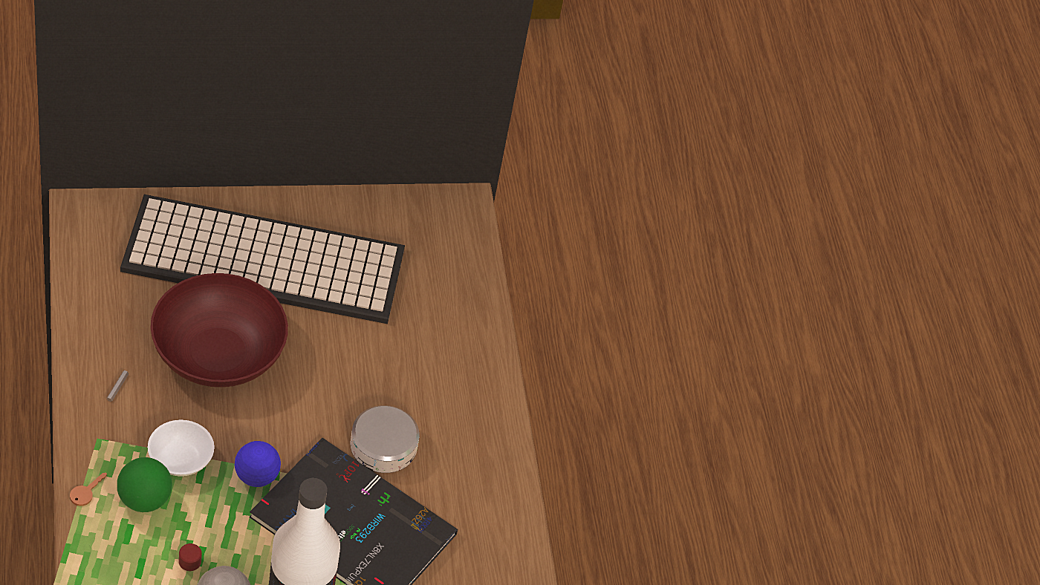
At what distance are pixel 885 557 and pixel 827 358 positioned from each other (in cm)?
40.5

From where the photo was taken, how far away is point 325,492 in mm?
2533

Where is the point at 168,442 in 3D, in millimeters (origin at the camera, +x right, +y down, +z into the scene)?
(-438, 187, 2898)

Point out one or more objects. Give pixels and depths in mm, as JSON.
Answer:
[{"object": "ball", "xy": [144, 485], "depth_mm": 2790}]

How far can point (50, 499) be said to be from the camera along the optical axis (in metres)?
3.669

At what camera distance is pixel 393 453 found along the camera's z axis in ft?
9.513

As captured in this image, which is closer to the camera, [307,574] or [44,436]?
[307,574]

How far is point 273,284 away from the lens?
306.1cm

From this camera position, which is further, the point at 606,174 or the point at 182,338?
the point at 606,174

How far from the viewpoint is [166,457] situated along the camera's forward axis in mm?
2886

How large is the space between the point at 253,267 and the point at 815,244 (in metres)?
1.452

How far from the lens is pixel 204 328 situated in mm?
3017

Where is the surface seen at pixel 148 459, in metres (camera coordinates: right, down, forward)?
(-0.450, 0.202, 2.815)

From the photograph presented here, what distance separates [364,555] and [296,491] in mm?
123

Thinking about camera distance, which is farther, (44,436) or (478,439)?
(44,436)

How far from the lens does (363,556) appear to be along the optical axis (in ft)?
9.276

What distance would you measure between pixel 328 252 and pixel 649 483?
950 millimetres

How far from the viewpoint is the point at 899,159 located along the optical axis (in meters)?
4.381
